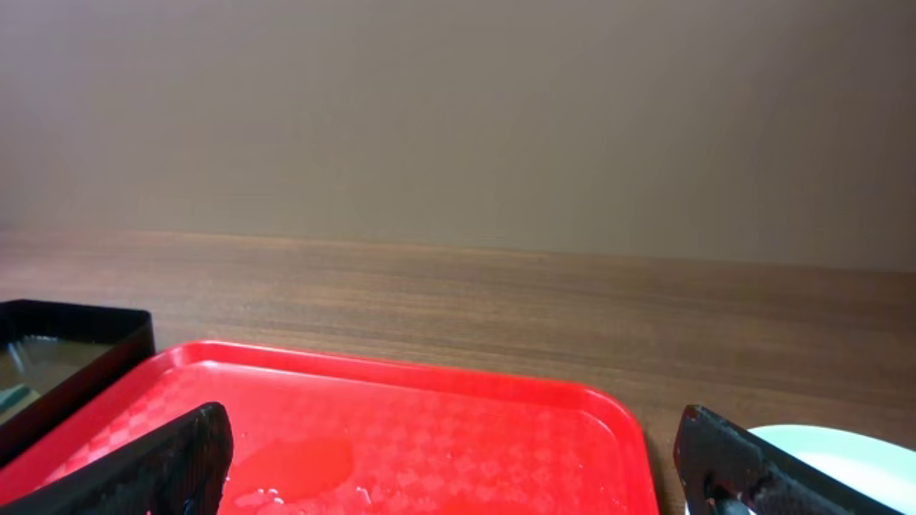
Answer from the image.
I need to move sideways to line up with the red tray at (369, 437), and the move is 6 centimetres to the left.
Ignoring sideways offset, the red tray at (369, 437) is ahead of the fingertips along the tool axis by 18 centimetres.
